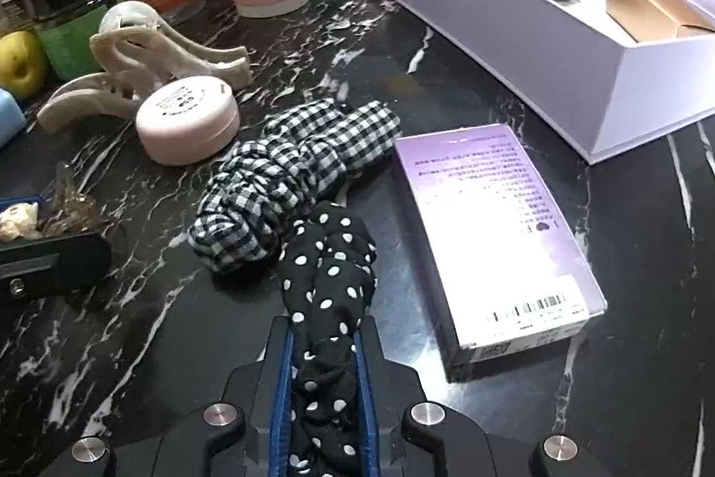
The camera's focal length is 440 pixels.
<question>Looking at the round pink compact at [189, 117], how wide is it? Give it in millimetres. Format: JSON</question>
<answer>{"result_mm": 48}</answer>
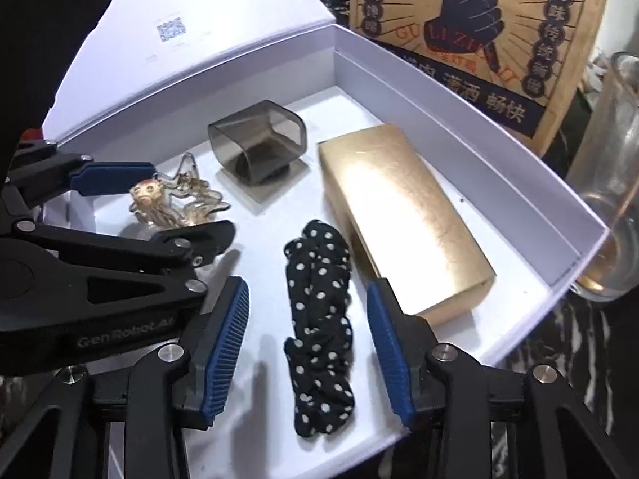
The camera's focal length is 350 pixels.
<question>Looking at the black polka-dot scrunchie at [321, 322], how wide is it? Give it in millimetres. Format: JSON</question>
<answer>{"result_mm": 23}</answer>
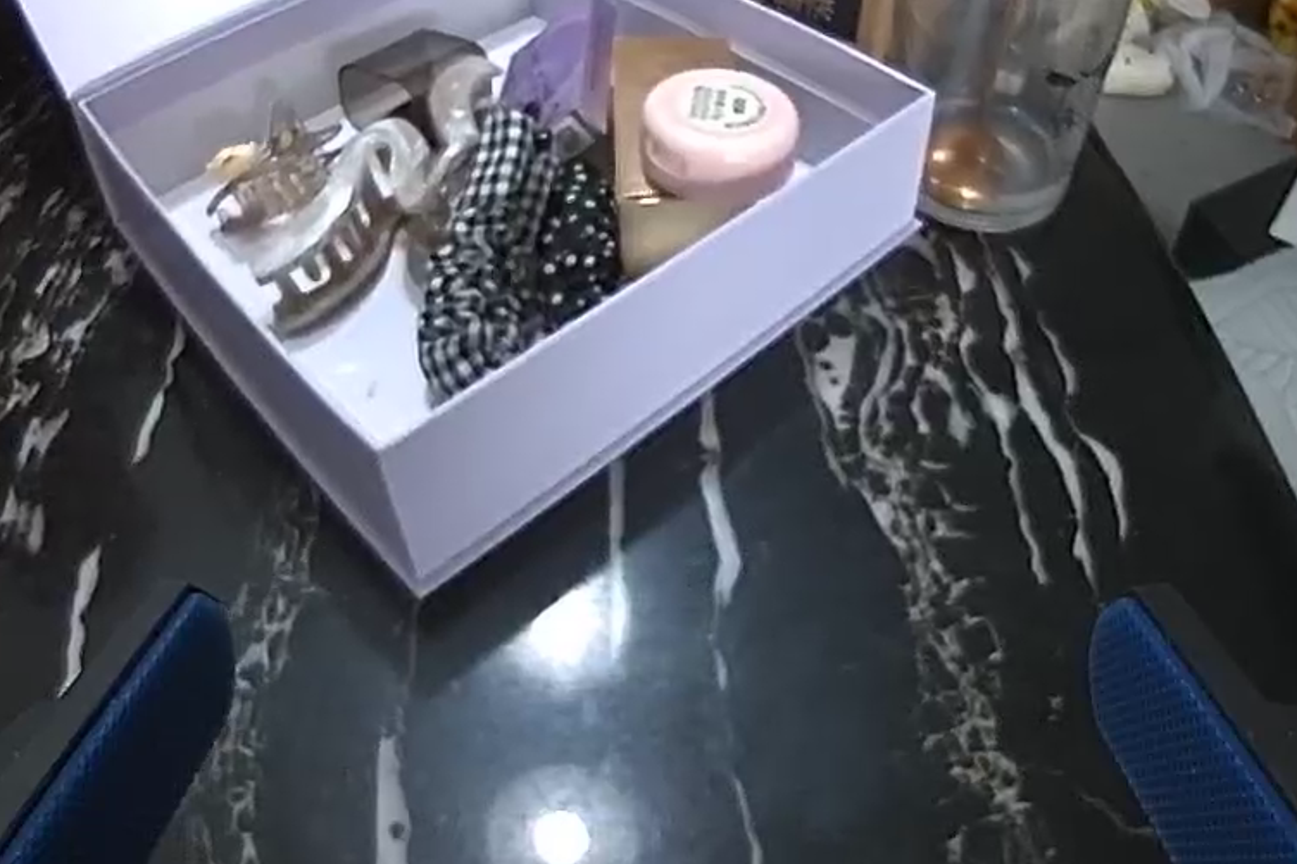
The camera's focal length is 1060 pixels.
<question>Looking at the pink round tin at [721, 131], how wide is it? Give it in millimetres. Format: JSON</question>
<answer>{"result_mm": 48}</answer>
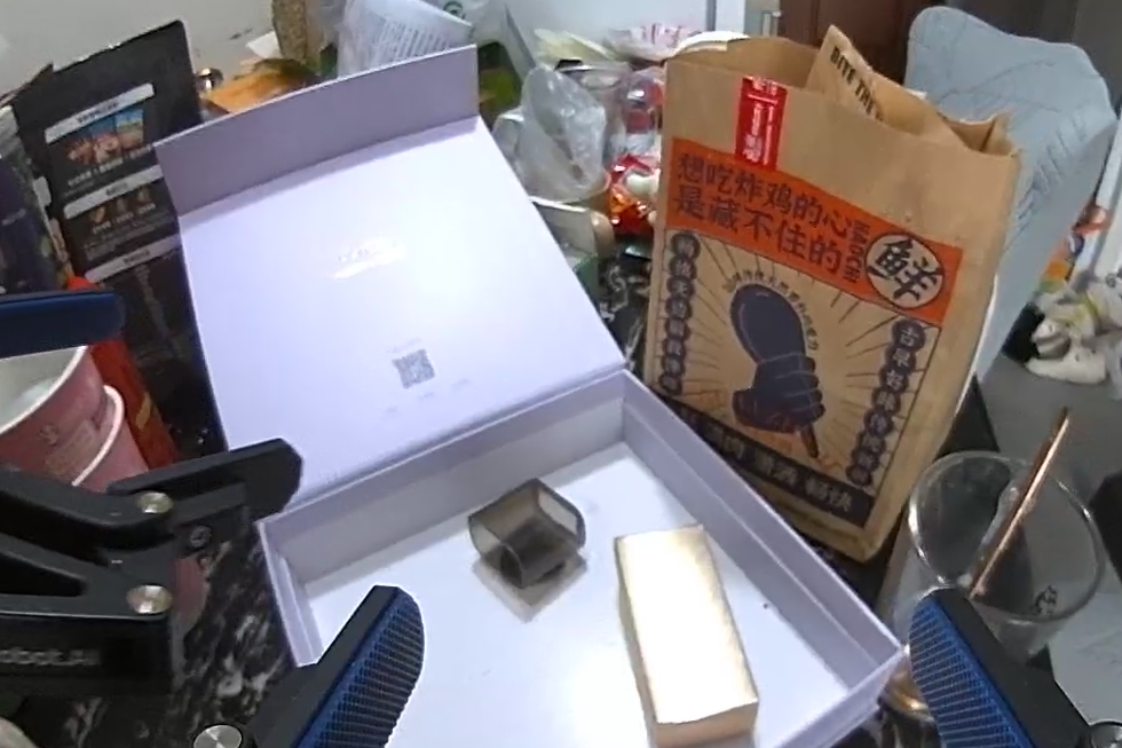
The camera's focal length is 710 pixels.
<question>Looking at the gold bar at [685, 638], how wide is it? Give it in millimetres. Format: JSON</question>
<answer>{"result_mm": 47}</answer>
